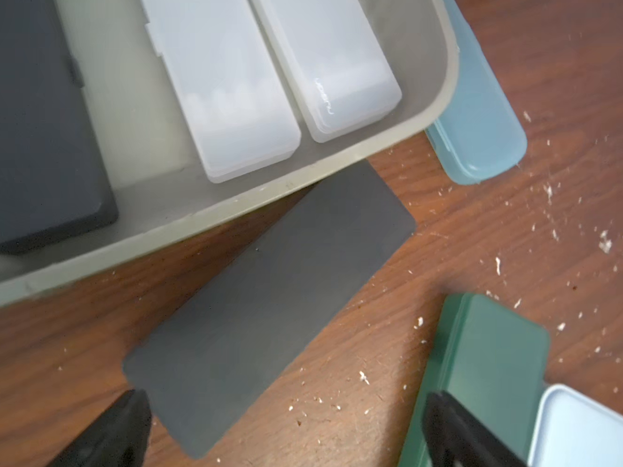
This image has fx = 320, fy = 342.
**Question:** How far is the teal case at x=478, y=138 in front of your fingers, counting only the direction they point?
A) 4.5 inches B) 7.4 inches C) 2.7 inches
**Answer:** B) 7.4 inches

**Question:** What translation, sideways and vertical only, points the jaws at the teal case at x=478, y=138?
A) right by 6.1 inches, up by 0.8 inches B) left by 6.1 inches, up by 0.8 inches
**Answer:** A) right by 6.1 inches, up by 0.8 inches

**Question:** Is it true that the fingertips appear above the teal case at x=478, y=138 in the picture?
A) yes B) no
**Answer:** B) no

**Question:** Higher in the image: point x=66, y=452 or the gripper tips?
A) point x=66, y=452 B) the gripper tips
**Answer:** B) the gripper tips

